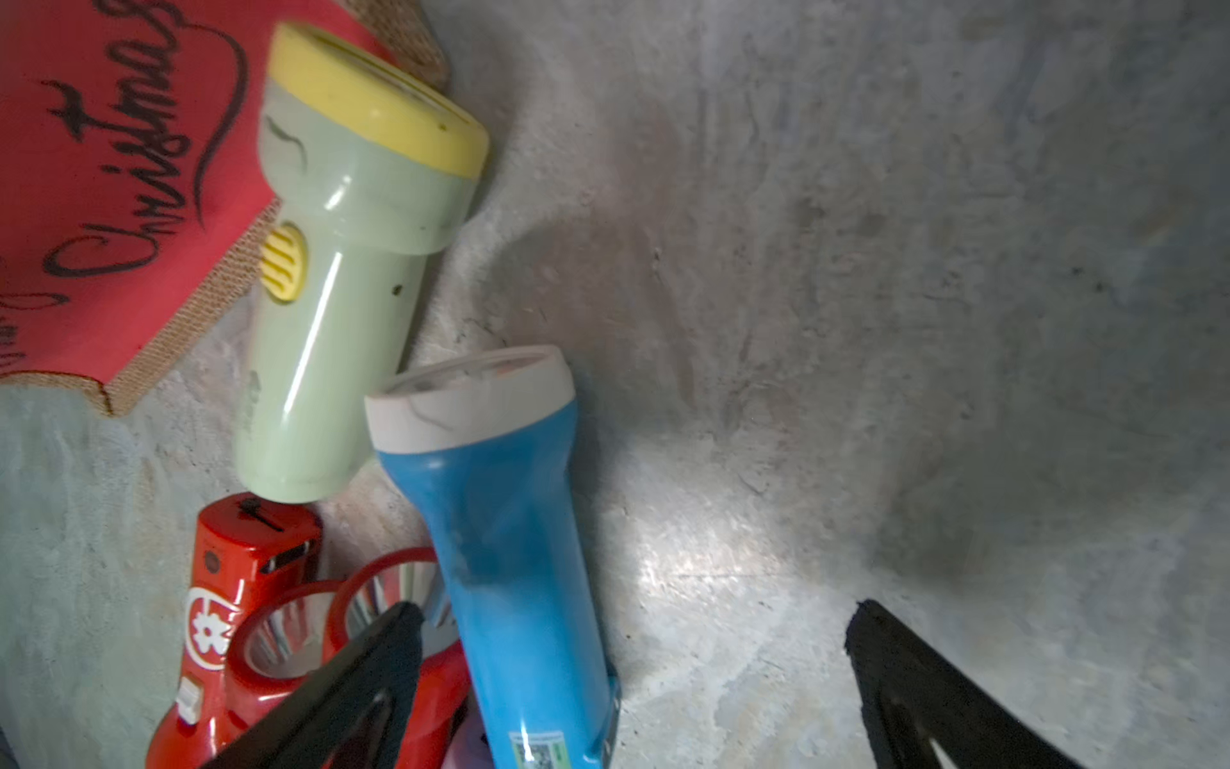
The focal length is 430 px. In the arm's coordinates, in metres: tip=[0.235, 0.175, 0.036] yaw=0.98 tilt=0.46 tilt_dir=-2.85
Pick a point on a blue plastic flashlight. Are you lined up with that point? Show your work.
Blue plastic flashlight: at (511, 532)
Where the gripper would land: (667, 547)
Offset right in the image ~ -0.024 m
Offset up in the image ~ 0.019 m
Image right, in the arm's axes = (cos(yaw), sin(yaw)) = (cos(0.98), sin(0.98)) = (0.557, 0.830)
Image up, in the arm's axes = (-sin(yaw), cos(yaw)) = (-0.830, 0.557)
Move = offset right * image right + offset up * image up = -0.024 * (0.557, 0.830) + 0.019 * (-0.830, 0.557) = (-0.029, -0.009) m
Target = tip + move = (0.235, 0.175) + (-0.029, -0.009) = (0.206, 0.166) m
Distance to move = sqrt((-0.029)**2 + (-0.009)**2) = 0.030 m
Lined up (within 0.02 m)? 0.030 >= 0.02, so no
